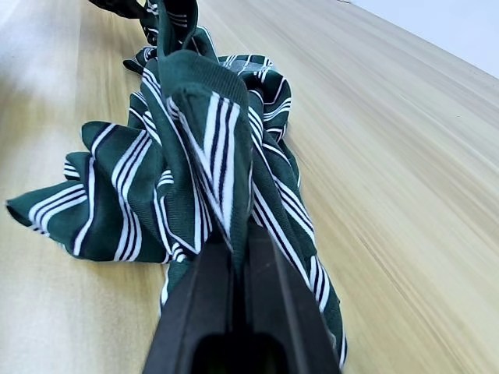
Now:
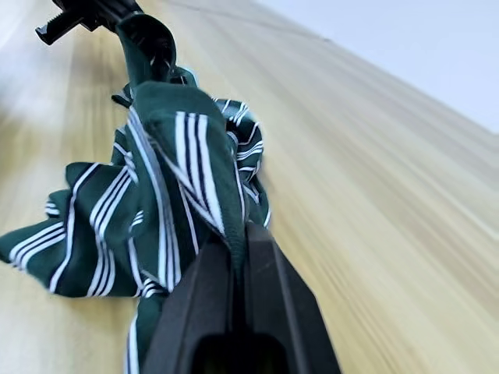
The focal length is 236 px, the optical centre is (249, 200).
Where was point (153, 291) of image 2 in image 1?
[184, 256]
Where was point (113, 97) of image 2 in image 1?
[125, 62]
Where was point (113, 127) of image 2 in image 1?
[127, 90]
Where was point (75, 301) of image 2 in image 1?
[100, 266]
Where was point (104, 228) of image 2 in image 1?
[127, 190]
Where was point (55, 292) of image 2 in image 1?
[80, 255]
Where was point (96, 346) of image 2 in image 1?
[125, 313]
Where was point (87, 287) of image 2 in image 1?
[114, 250]
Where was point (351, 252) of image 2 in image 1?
[389, 220]
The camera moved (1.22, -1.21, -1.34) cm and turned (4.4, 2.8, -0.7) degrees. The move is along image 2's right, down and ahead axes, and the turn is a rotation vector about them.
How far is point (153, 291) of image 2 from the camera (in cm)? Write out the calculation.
Same point in image 1: (184, 256)
Lens distortion: small
Without the rotation = (184, 256) rotated by (-4.4, -2.8, 0.7) degrees = (169, 276)
Disparity in x = 169 - 153 = 16 px
Pixels from centre = 169 - 249 = -80 px
Depth = (focal length * move right - pixels from centre * move ahead) / disparity = (236 * 1.22 - (-80) * (-1.34)) / 16 = (287.92 - 107.2) / 16 = 180.72 / 16 = 11.3 cm
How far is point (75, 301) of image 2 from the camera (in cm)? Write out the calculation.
Same point in image 1: (100, 266)
Lens distortion: small
Without the rotation = (100, 266) rotated by (-4.4, -2.8, 0.7) degrees = (78, 287)
Disparity in y = 287 - 301 = -14 px
Pixels from centre = 287 - 200 = 87 px
Depth = (focal length * move down - pixels from centre * move ahead) / disparity = (236 * (-1.21) - 87 * (-1.34)) / (-14) = (-285.56 - (-116.58)) / (-14) = -168.98 / (-14) = 12.1 cm
